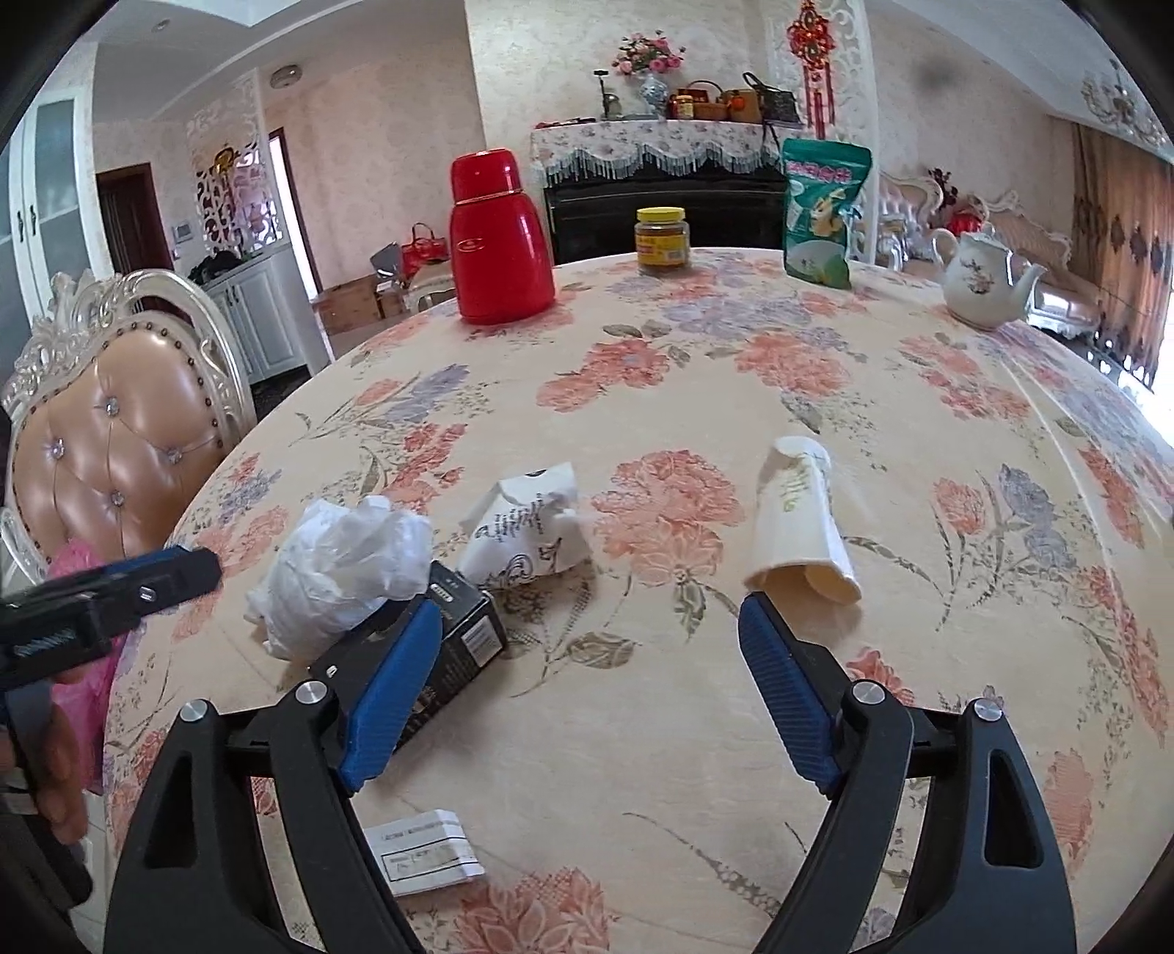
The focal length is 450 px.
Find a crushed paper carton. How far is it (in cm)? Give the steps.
Location: (533, 529)
Opposite edges: (465, 546), (577, 515)
Size in the image = √((577 − 465)² + (546 − 515)²) = 116 px
Actual size ≈ 5.6 cm
Distance from the camera = focal length × actual size / size in the image = 450 × 5.6 / 116 = 21.7 cm
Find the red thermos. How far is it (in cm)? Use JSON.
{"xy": [500, 235], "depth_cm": 50.0}
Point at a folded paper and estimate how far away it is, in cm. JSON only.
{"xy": [426, 852], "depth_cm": 11.7}
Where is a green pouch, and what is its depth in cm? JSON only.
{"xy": [822, 213], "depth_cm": 53.1}
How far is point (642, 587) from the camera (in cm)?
22.9
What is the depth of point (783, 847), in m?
0.119
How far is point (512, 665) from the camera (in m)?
0.201
